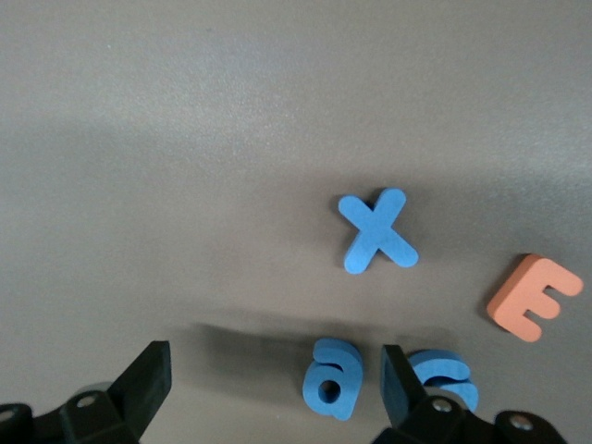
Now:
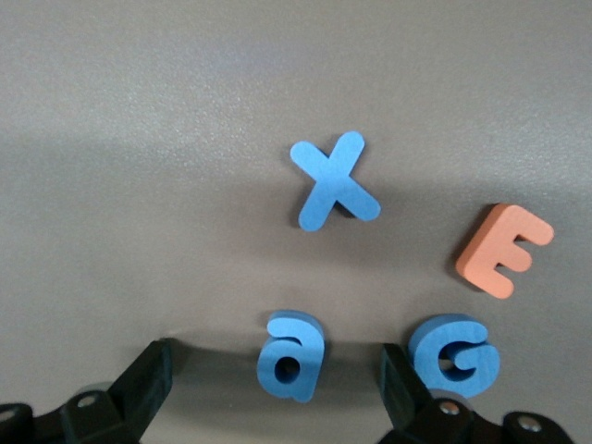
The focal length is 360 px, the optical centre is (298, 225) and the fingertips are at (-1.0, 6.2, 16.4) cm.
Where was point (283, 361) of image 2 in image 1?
[325, 384]
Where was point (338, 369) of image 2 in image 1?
[373, 393]
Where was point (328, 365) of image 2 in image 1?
[365, 390]
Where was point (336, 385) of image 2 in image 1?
[371, 406]
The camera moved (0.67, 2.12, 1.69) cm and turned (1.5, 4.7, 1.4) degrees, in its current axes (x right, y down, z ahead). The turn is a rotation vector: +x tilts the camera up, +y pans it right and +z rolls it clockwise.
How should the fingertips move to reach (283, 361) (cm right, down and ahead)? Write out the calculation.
In image 1: (325, 384)
Lens distortion: small
Without the rotation = (325, 384) rotated by (-1.5, -4.7, -1.4) degrees = (300, 395)
Disparity in y = 395 − 361 = 34 px
Pixels from centre = 395 − 225 = 170 px
Depth = (focal length × move down − pixels from centre × move ahead) / disparity = (360 × 2.12 − 170 × 1.69) / 34 = (763.2 − 287.3) / 34 = 475.9 / 34 = 14.0 cm
Right of the camera = (x − centre x) × depth / focal length = (283 − 298) × 14.0 / 360 = -0.6 cm
Down from the camera = (y − centre y) × depth / focal length = (361 − 225) × 14.0 / 360 = 5.3 cm
Offset = (right, down, depth) − fingertips = (-0.6, 5.3, 14.0) − (-1.0, 6.2, 16.4) = (0.4, -0.9, -2.4) cm
Would closing now pinch that exact spot? maybe
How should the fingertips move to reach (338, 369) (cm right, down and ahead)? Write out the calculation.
In image 1: (373, 393)
Lens distortion: small
Without the rotation = (373, 393) rotated by (-1.5, -4.7, -1.4) degrees = (348, 401)
Disparity in y = 401 − 369 = 32 px
Pixels from centre = 401 − 225 = 176 px
Depth = (focal length × move down − pixels from centre × move ahead) / disparity = (360 × 2.12 − 176 × 1.69) / 32 = (763.2 − 297.44) / 32 = 465.76 / 32 = 14.6 cm
Right of the camera = (x − centre x) × depth / focal length = (338 − 298) × 14.6 / 360 = 1.6 cm
Down from the camera = (y − centre y) × depth / focal length = (369 − 225) × 14.6 / 360 = 5.8 cm
Offset = (right, down, depth) − fingertips = (1.6, 5.8, 14.6) − (-1.0, 6.2, 16.4) = (2.6, -0.4, -1.8) cm
Would closing now pinch that exact spot? maybe
